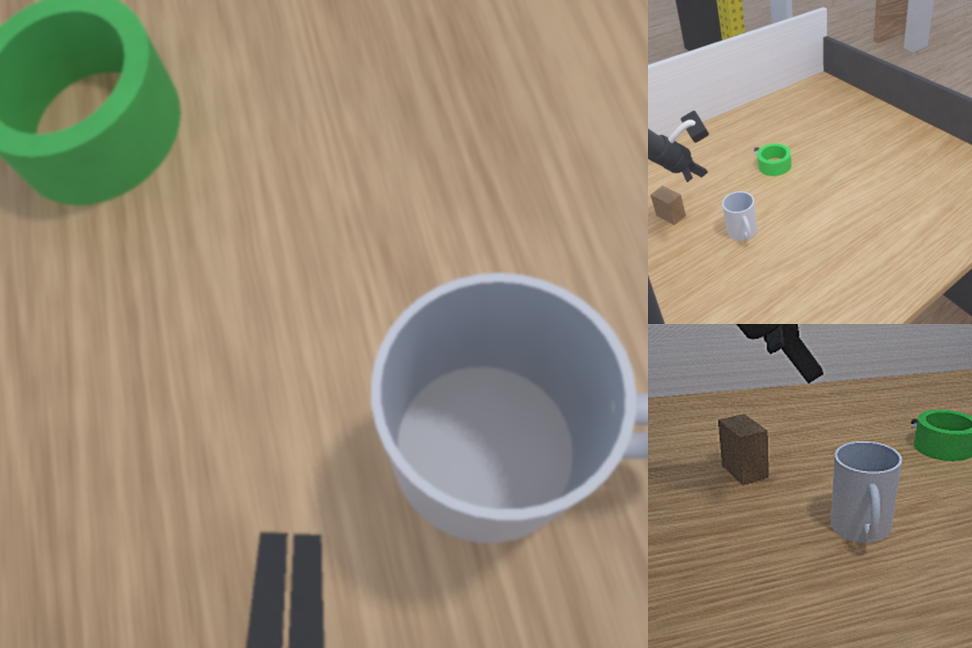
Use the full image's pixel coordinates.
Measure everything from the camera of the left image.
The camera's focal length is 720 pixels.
the spot at pixel (x=559, y=297) camera depth: 232 millimeters
the mug near (x=516, y=406) z distance from camera: 314 millimeters
depth of the spot at pixel (x=394, y=31): 400 millimeters
dist the spot at pixel (x=41, y=491) to the spot at pixel (x=394, y=31): 303 millimeters
real distance the spot at pixel (x=150, y=205) to the mug near (x=516, y=406): 215 millimeters
the spot at pixel (x=41, y=491) range from camera: 337 millimeters
